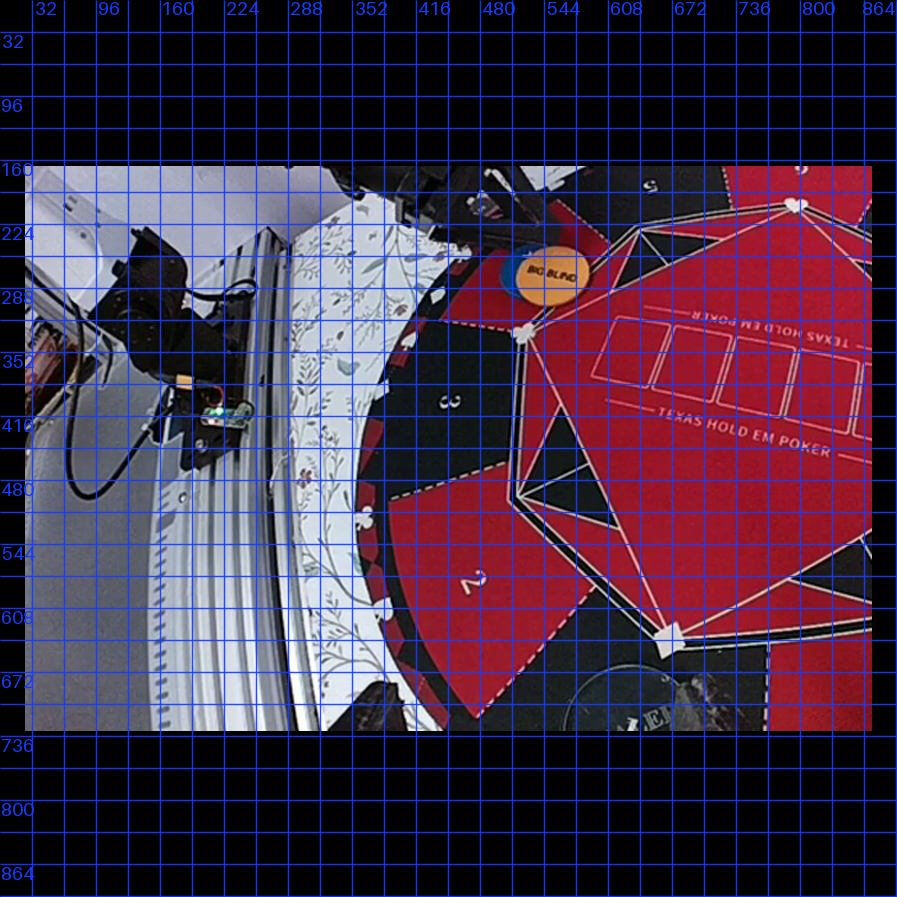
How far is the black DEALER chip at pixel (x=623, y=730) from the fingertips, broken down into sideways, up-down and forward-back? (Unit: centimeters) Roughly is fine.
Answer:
4cm to the right; 13cm down; 7cm forward
